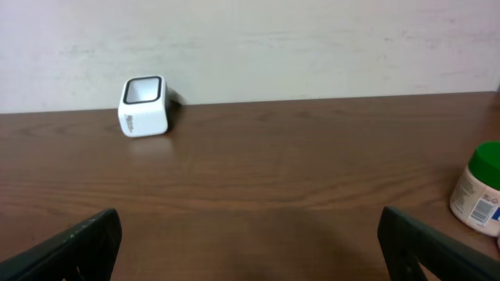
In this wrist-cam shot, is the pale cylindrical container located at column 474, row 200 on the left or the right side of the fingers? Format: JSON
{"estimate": "right"}

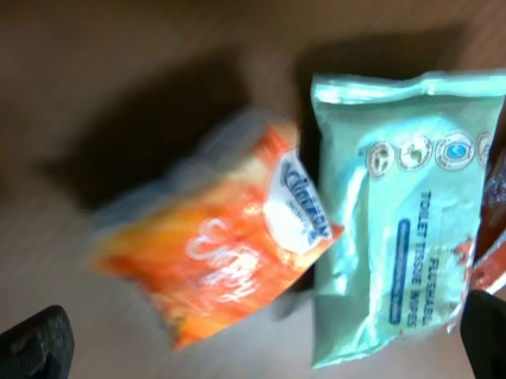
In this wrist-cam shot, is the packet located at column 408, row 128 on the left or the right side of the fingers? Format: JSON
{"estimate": "right"}

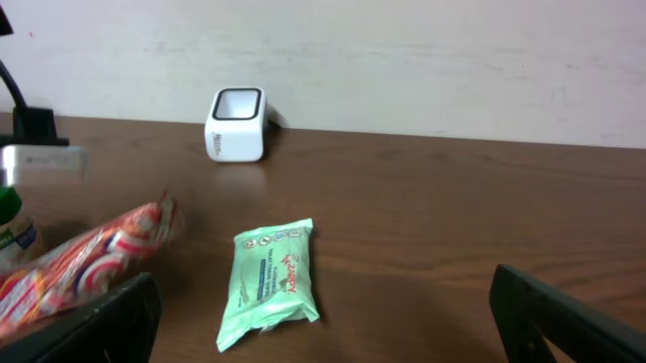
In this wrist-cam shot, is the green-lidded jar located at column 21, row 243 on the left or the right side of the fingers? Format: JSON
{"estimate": "left"}

